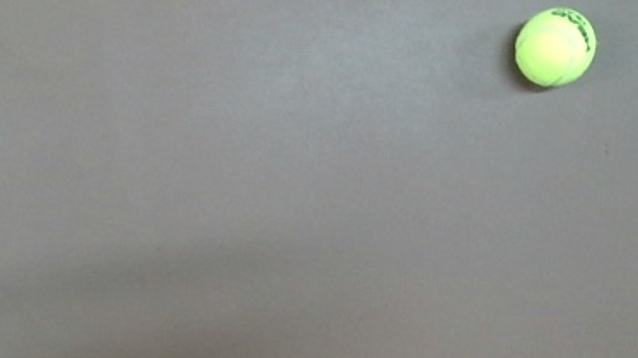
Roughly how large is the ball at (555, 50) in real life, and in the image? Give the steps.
Physical size ≈ 6.4 cm
Endpoints: (538, 15), (571, 80)
Size in the image = sqrt((571 - 538)^2 + (80 - 15)^2) = 73 px
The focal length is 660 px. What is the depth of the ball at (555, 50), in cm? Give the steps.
Distance from the camera = focal length * physical size / size in the image = 660 * 6.4 / 73 = 57.9 cm
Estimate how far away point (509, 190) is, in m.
0.646
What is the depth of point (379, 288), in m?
0.668
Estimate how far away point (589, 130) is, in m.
0.634
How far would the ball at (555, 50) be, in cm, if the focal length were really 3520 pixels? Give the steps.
Distance from the camera = focal length * physical size / size in the image = 3520 * 6.4 / 73 = 308.6 cm
